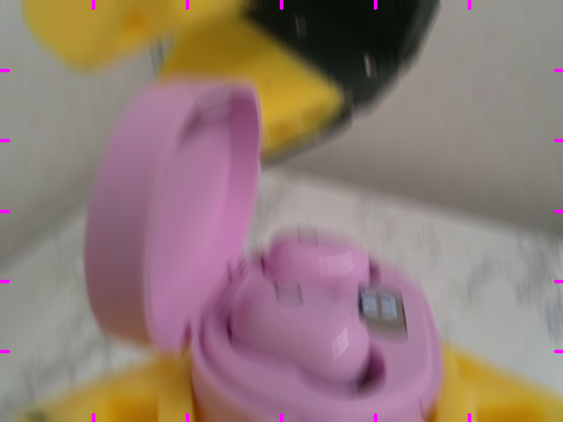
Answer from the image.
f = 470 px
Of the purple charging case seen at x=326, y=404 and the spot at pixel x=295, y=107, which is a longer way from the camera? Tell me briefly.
Probably the spot at pixel x=295, y=107.
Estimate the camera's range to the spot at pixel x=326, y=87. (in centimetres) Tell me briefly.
Roughly 13.9 centimeters.
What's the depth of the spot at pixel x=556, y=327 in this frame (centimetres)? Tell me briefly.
It's about 47.9 centimeters away.
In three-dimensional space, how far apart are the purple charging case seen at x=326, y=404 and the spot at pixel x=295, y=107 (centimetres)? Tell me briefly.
Roughly 9.5 centimeters in a straight line.
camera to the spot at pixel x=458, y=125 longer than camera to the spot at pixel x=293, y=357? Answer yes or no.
yes
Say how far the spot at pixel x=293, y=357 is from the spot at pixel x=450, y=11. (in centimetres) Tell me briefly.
Roughly 61.4 centimeters.
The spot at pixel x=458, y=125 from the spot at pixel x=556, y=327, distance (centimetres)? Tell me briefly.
Estimated: 30.3 centimeters.
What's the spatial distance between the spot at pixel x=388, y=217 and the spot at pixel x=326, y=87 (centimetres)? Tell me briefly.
My estimate is 52.2 centimeters.
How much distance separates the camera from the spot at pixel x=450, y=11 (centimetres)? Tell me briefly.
About 57.6 centimeters from the camera.
